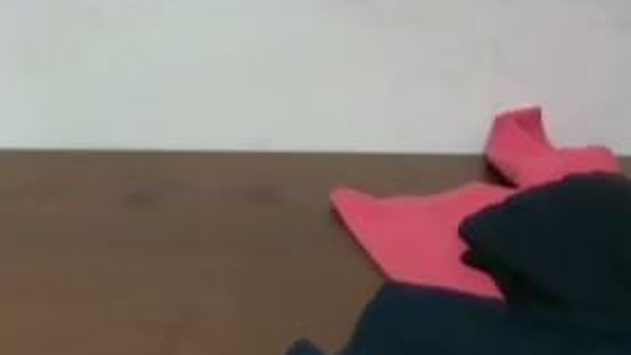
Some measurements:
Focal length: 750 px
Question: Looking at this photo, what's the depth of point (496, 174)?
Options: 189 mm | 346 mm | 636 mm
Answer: 636 mm

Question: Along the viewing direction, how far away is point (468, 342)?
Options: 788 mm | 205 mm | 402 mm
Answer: 402 mm

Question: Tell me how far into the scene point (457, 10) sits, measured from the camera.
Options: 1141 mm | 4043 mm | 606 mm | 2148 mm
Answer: 606 mm

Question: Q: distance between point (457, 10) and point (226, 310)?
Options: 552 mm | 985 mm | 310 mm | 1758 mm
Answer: 310 mm

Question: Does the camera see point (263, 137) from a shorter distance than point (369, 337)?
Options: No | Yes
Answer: No

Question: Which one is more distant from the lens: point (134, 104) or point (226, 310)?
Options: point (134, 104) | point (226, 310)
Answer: point (134, 104)

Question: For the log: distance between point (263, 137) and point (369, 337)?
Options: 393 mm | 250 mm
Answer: 250 mm

